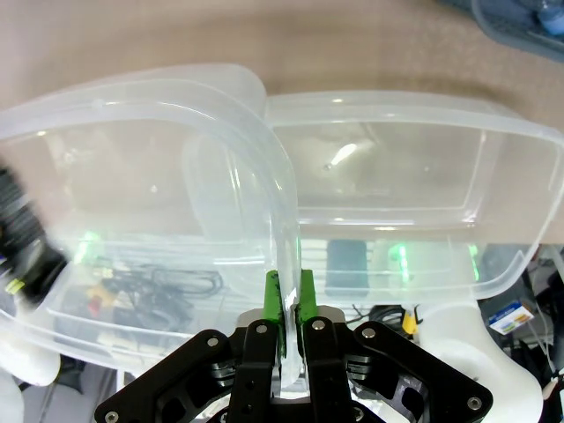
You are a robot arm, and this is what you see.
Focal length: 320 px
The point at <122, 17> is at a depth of 24.0 centimetres.
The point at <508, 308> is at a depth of 121.1 centimetres.
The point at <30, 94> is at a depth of 29.9 centimetres.
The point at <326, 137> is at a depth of 31.4 centimetres.
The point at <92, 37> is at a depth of 25.3 centimetres.
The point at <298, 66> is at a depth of 26.7 centimetres.
